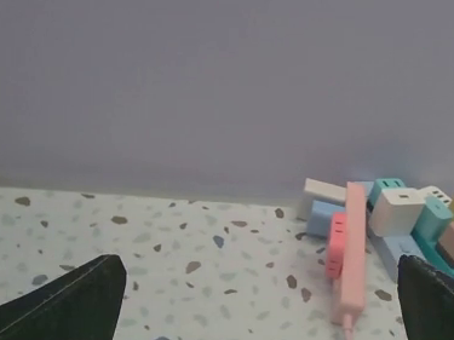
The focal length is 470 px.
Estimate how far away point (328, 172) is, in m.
0.67
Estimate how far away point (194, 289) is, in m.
0.52
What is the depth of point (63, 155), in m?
0.60
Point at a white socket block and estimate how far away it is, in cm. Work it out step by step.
Location: (396, 212)
Edge pixels: (372, 212), (420, 212)
Apparent size = 420 - 372 = 48 px
Real size ≈ 6.0 cm
Distance = focal length * real size / apparent size = 470 * 6.0 / 48 = 58.8 cm
